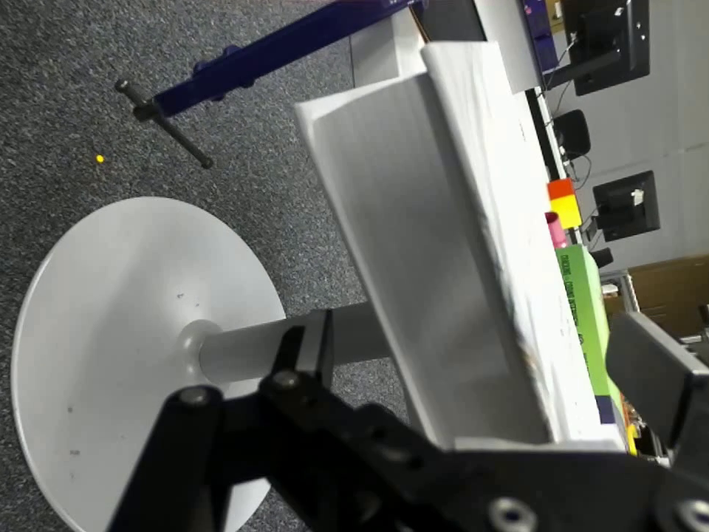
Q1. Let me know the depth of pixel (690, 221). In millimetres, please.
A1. Along the camera's viewing axis, pixel (690, 221) is 5335 mm out.

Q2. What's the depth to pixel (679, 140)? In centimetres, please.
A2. Pixel (679, 140) is at a depth of 480 cm.

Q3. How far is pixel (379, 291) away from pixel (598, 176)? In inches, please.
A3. Measured in 3D, the distance from pixel (379, 291) to pixel (598, 176) is 224 in.

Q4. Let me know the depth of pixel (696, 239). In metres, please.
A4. Pixel (696, 239) is at a depth of 5.46 m.

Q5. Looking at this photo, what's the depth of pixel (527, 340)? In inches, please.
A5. In this image, the depth of pixel (527, 340) is roughly 5 in.

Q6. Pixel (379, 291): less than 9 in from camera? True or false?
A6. true

